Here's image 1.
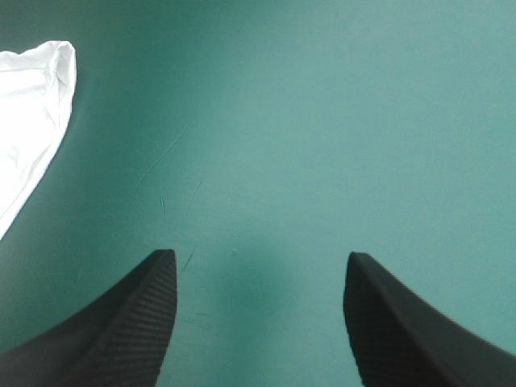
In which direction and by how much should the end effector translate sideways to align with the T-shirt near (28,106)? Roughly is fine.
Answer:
left 20 cm
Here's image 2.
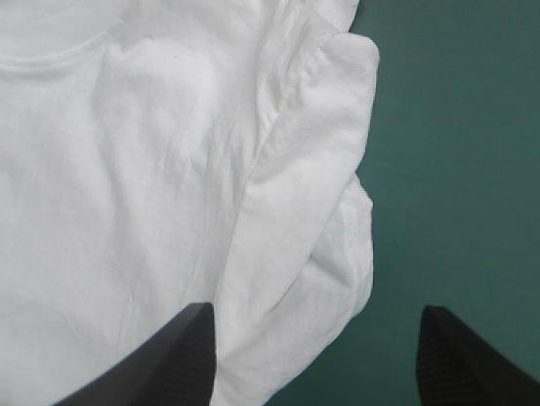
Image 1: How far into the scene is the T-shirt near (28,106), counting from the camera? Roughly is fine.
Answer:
~35 cm
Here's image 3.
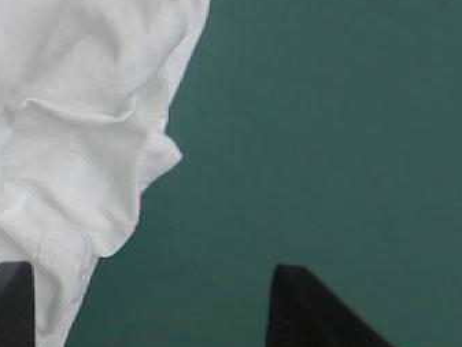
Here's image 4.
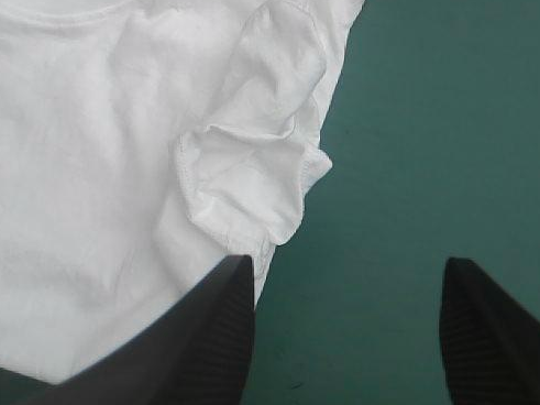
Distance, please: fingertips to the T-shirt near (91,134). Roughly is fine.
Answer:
~24 cm
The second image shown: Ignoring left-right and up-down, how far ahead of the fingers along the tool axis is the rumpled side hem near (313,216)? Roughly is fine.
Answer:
~13 cm
